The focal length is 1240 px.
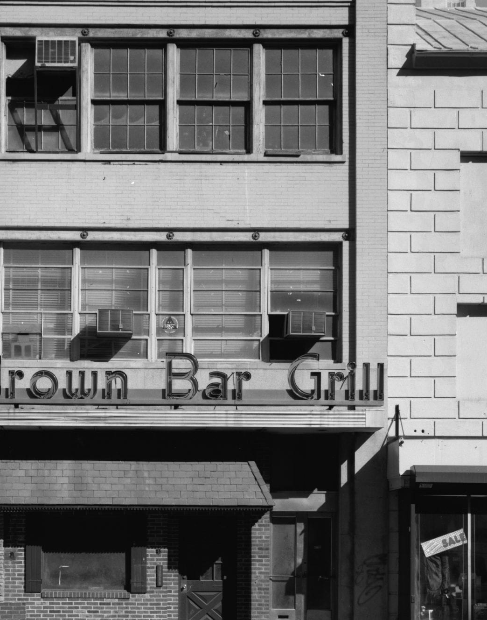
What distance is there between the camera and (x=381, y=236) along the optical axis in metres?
22.5

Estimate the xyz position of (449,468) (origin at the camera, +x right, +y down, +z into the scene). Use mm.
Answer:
(3446, 2634, 21206)

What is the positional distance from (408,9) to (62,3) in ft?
20.9

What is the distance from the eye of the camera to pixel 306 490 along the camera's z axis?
2254cm

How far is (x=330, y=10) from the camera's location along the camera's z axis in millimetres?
22718

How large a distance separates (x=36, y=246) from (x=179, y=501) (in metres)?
5.25

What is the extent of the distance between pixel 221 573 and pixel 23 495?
12.7 ft

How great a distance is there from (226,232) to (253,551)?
18.4ft

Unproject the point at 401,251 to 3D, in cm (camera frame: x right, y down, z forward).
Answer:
(284, -106, 2252)

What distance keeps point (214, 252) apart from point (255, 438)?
3.40 metres

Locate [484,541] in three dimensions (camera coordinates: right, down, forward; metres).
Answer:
(4.10, 3.94, 21.69)

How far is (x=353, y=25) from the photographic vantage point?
2270 centimetres

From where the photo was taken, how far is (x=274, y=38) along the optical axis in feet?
74.4

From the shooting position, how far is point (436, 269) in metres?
22.5

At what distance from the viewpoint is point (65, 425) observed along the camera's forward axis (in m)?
21.2

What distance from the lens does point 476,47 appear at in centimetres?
2259

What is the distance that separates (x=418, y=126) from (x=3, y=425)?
9.11 meters

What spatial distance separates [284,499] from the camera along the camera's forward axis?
22396 mm
